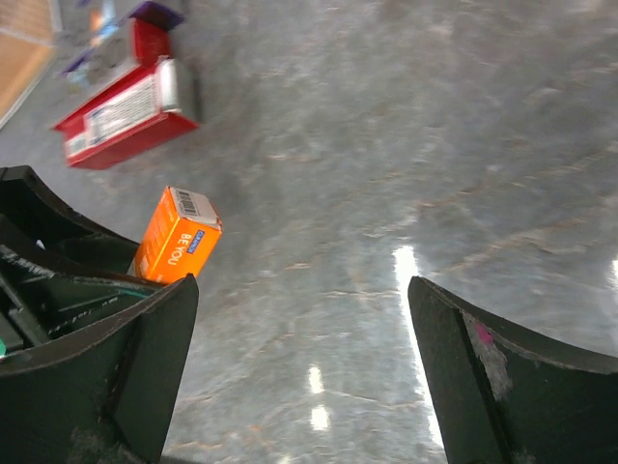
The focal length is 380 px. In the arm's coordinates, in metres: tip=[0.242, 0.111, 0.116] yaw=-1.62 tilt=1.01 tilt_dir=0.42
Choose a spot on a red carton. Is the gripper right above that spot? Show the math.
Red carton: at (125, 106)
Spot straight below the gripper: (403, 264)
Gap right in the picture: about -0.249 m
Gap up in the picture: about 0.136 m
Picture right, in the arm's axes = (cos(yaw), sin(yaw)) = (cos(-1.62), sin(-1.62)) = (-0.049, -0.999)
Picture up, in the arm's axes = (-sin(yaw), cos(yaw)) = (0.999, -0.049)
Move = gap right * picture right + gap up * picture up = -0.249 * (-0.049, -0.999) + 0.136 * (0.999, -0.049) = (0.148, 0.242) m
Target = tip + move = (0.242, 0.111) + (0.148, 0.242) = (0.390, 0.353) m
Distance to move = sqrt(0.148^2 + 0.242^2) = 0.284 m
Lined up (within 0.02 m)? 0.284 >= 0.02, so no
